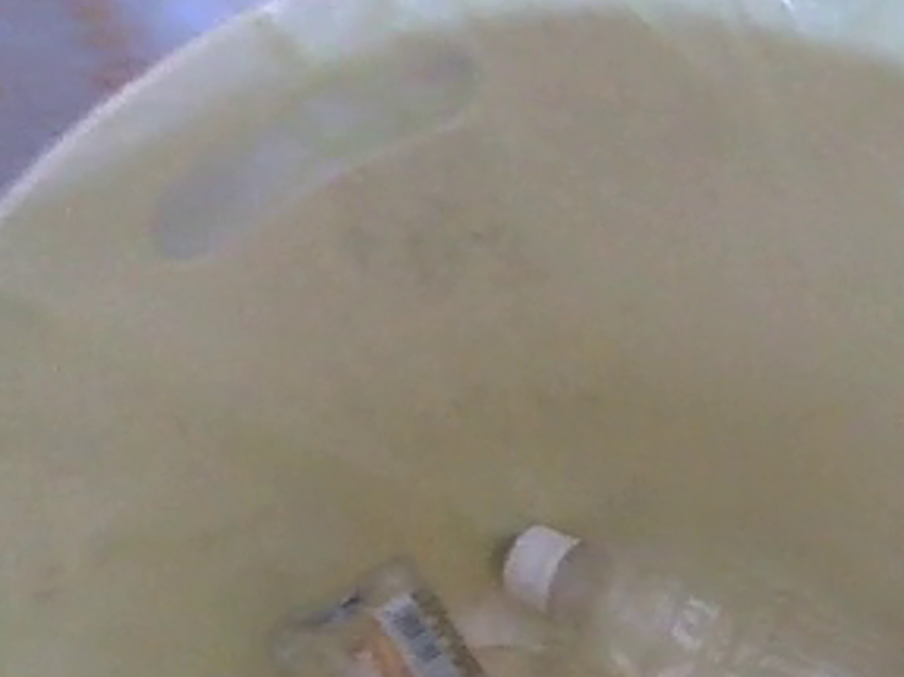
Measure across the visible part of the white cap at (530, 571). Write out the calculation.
Physical span ≈ 3.0 cm
Endpoints: (516, 600), (552, 530)
Span in pixels = sqrt((552 - 516)^2 + (600 - 530)^2) = 79 px
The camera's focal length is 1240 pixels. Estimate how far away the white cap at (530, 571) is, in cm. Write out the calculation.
Depth = focal length * physical span / span in pixels = 1240 * 3.0 / 79 = 47.1 cm
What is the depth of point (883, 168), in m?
0.29
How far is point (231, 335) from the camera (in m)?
0.31
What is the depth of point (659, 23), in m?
0.28
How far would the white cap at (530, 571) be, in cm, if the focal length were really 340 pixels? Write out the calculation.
Depth = focal length * physical span / span in pixels = 340 * 3.0 / 79 = 12.9 cm
